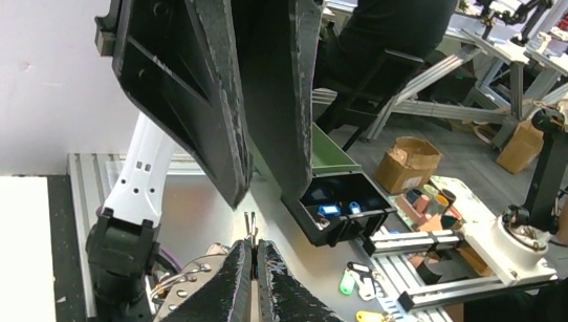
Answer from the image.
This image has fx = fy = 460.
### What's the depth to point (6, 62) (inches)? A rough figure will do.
The depth is 26 inches.

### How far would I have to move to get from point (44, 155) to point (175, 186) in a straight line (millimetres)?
Best guess: 232 millimetres.

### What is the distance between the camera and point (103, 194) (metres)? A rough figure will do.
Close to 0.74 metres.

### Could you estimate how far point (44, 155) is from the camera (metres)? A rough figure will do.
Approximately 0.77 metres.

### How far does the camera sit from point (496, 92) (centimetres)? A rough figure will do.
I'd say 393 centimetres.

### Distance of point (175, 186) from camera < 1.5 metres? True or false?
True.

